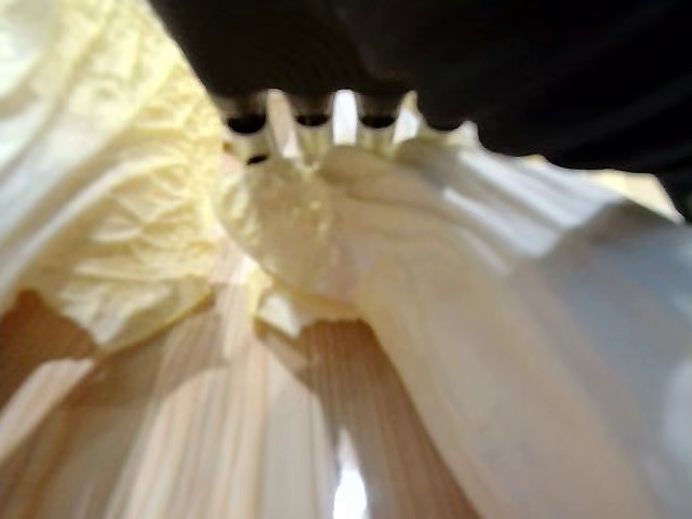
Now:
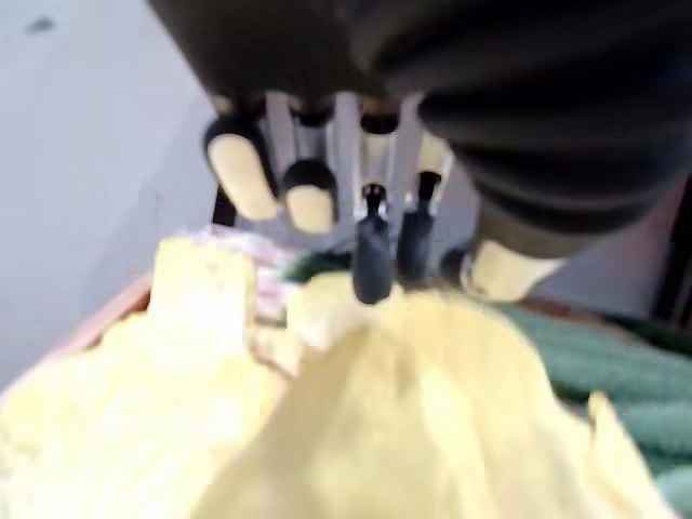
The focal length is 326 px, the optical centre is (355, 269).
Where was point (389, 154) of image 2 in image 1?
moved
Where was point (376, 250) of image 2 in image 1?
moved
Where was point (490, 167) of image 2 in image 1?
on the gripper
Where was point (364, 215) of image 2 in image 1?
moved
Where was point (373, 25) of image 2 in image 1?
on the gripper
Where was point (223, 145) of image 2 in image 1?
moved
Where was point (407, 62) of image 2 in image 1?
on the gripper
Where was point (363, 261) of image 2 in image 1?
moved
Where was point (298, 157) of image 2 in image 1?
moved
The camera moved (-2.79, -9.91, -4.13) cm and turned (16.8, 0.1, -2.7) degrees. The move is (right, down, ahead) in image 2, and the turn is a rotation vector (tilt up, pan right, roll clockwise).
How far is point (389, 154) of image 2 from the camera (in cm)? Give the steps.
In image 1: it moved, so can't triangulate
Estimated depth ≈ 12.1 cm
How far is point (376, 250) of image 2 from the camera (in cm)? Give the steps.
In image 1: it moved, so can't triangulate
Estimated depth ≈ 12.6 cm
